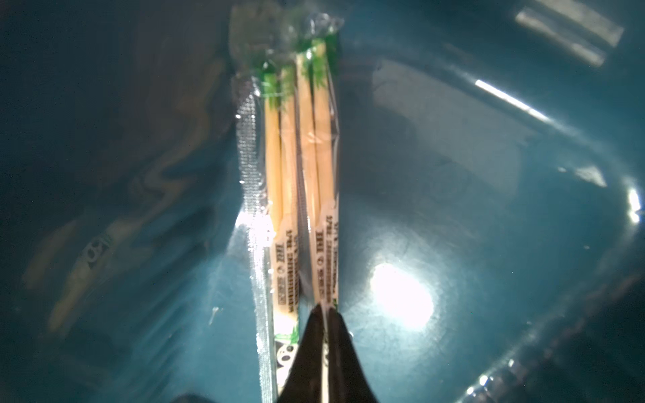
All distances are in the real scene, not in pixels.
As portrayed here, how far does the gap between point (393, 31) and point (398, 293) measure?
8.6 centimetres

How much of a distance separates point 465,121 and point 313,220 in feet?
0.19

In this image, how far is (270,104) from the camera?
69 mm

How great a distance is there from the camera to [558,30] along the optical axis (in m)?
0.06

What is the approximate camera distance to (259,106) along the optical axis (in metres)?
0.07

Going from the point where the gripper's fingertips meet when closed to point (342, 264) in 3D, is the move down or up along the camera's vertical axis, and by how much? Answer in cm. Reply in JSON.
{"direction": "up", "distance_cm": 2.6}

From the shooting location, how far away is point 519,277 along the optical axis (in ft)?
0.28

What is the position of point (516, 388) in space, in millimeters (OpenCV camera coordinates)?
(84, 77, 97)

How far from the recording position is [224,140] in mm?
75

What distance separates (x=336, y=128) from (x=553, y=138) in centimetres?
6.7

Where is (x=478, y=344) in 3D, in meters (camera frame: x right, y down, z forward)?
(0.068, 0.060, 0.098)

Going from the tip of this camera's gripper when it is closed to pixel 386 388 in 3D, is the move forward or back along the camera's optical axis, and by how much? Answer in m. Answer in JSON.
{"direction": "forward", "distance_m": 0.019}

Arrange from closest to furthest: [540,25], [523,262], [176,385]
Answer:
[540,25] → [523,262] → [176,385]

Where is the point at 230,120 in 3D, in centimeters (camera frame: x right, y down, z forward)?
(-3.0, -2.4, 7.3)

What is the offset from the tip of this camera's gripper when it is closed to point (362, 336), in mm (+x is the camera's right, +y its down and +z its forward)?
(18, 8, 7)

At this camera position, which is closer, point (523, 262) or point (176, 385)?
point (523, 262)

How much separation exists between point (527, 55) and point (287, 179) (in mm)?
75

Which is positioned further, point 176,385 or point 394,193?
point 176,385

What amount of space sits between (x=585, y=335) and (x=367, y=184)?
3.81 inches

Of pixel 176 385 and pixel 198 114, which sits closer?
pixel 198 114

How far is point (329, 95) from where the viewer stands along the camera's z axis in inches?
2.67

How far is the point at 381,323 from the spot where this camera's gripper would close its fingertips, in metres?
0.03

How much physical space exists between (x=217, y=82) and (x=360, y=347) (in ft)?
0.38

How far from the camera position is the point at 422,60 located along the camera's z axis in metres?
0.07

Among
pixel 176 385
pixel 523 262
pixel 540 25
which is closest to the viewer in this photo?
pixel 540 25

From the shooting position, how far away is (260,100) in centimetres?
6.9

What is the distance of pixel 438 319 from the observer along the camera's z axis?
9.6 centimetres
